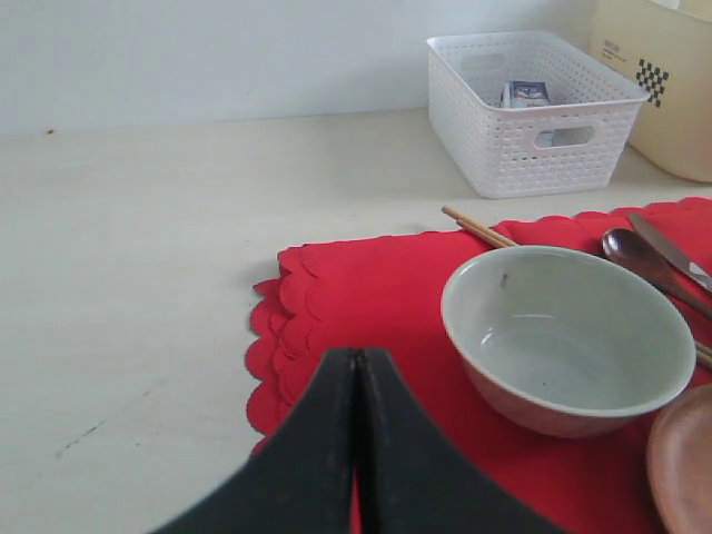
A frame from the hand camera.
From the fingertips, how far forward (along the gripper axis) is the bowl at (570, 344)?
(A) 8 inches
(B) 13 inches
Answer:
A
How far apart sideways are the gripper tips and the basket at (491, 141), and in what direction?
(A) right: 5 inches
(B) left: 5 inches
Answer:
A
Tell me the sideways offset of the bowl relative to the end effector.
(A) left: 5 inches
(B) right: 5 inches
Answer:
B
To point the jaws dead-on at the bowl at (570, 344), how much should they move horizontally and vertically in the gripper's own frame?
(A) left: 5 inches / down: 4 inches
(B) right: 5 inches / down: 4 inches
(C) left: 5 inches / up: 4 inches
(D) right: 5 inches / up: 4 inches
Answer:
B
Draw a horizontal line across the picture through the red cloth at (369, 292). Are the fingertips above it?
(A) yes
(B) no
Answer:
B
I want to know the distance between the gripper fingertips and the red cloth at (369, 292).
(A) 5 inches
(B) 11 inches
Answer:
B
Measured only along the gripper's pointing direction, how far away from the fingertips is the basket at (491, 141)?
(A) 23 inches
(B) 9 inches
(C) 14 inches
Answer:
C
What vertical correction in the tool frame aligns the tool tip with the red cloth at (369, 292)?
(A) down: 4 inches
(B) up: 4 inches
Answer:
A
